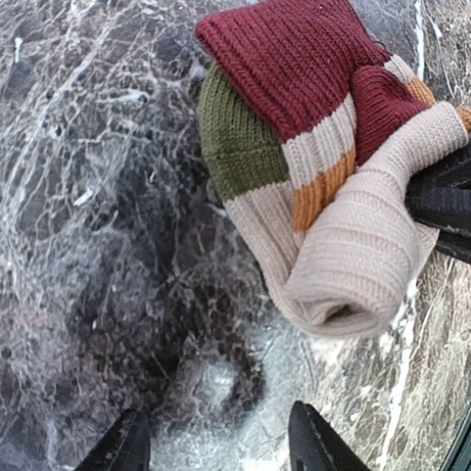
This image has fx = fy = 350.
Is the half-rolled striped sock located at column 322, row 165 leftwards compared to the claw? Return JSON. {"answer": false}
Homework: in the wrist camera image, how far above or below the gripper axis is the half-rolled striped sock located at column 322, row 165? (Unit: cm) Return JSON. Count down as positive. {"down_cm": -6.9}
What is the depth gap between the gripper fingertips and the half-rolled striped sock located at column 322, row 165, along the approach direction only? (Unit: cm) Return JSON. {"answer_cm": 2.5}
